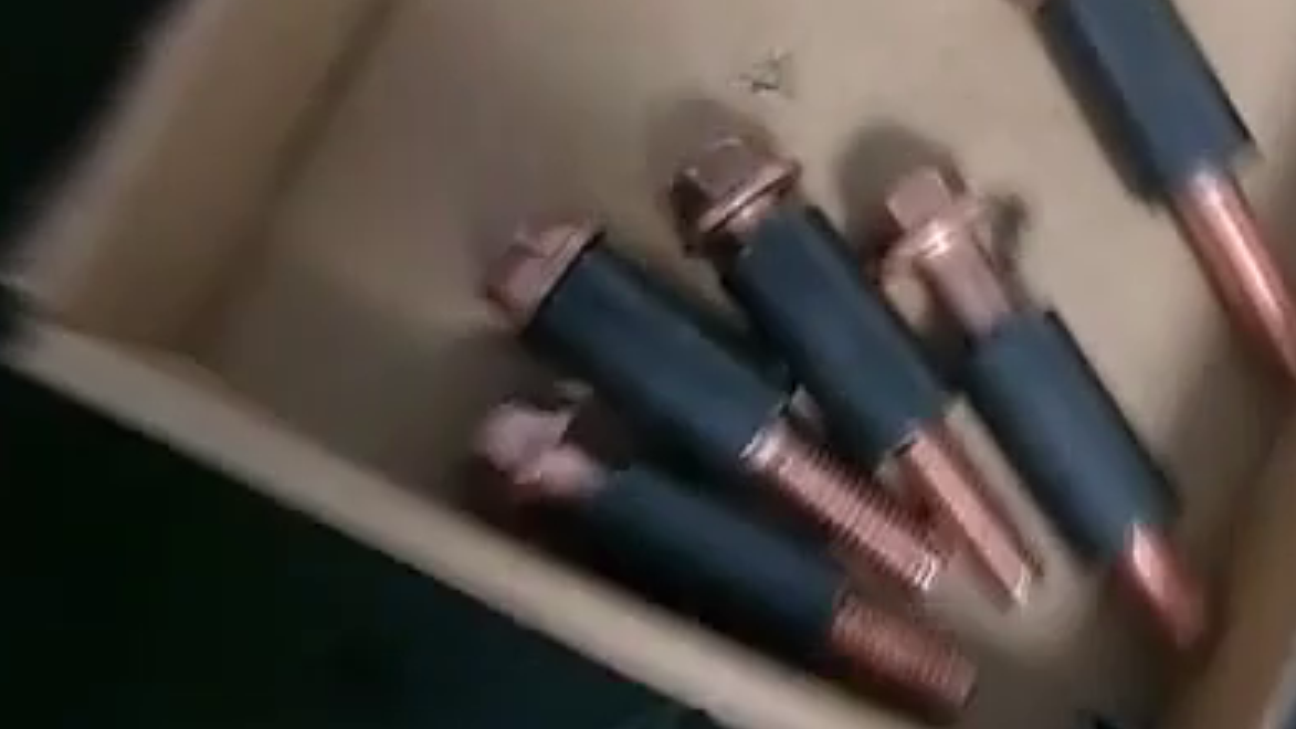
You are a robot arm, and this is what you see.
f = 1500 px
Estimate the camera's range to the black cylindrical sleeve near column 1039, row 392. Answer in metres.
0.214 m.

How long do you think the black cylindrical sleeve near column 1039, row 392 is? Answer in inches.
1.3 in.

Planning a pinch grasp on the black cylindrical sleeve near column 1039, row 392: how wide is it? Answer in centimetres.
1.7 cm.

